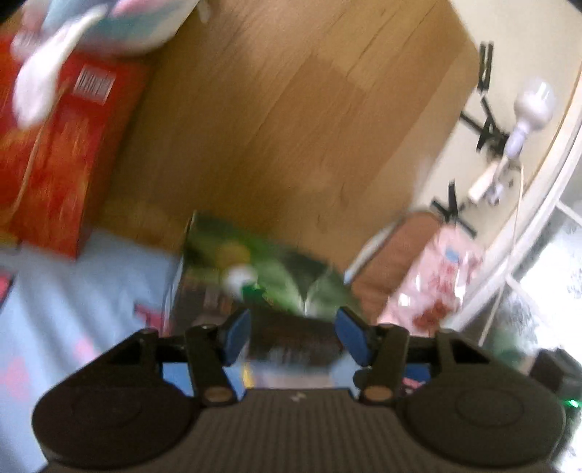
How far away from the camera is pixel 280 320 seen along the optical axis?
218 millimetres

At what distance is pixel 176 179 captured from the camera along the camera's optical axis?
0.973ft

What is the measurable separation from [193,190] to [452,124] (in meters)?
0.414

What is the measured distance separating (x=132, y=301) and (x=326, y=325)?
182mm

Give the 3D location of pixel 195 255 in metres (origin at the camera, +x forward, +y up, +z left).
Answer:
(0.198, -0.005, 0.079)

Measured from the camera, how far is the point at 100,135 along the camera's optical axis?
0.152 m

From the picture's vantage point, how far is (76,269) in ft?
0.621

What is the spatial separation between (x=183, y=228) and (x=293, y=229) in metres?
0.157

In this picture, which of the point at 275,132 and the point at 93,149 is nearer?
the point at 93,149

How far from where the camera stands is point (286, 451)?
0.136 ft

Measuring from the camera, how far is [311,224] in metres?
0.400

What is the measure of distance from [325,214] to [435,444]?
36.6 cm

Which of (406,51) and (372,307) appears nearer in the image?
(406,51)

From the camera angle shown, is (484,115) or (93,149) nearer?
(93,149)

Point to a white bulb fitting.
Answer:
(531, 106)

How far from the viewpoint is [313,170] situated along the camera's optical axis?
0.342 m

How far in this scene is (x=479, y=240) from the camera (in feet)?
1.933

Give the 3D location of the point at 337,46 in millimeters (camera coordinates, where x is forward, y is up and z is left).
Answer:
(249, 237, -46)
